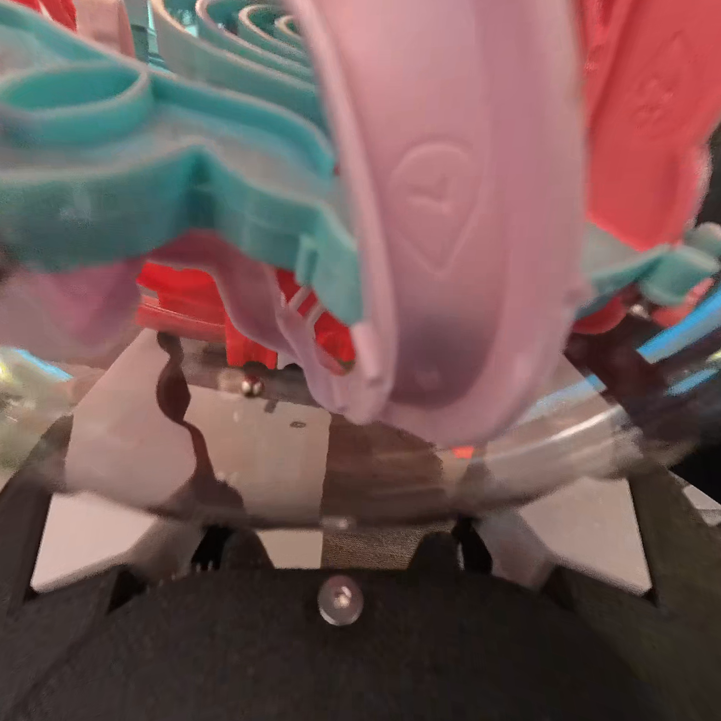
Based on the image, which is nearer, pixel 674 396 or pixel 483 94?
pixel 483 94

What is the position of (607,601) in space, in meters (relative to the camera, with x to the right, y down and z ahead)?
(0.035, 0.034, 0.056)

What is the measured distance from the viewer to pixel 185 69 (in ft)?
0.189

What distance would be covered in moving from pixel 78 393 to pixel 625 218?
8.0 cm

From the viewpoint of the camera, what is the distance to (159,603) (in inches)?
1.94

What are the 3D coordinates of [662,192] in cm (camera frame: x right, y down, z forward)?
(3.6, -2.0, 4.5)

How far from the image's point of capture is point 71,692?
42 millimetres

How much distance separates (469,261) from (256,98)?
0.126ft

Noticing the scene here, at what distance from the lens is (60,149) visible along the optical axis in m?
0.036

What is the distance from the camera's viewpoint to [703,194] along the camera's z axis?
0.153 feet

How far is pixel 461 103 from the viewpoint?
3.5cm

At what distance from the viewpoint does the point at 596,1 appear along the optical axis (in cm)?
3.9

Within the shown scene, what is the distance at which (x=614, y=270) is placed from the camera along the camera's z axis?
4.6 cm

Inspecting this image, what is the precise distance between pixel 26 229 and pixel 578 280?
6.1cm

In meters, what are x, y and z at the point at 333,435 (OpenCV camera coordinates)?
(-0.005, 0.012, 0.059)

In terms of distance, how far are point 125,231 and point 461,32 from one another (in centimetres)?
4.1

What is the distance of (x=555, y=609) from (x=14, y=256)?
0.078 meters

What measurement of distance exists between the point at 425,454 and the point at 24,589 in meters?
0.062

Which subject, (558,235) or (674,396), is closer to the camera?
(558,235)

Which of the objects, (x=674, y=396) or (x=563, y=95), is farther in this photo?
(x=674, y=396)

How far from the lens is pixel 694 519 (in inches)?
2.64
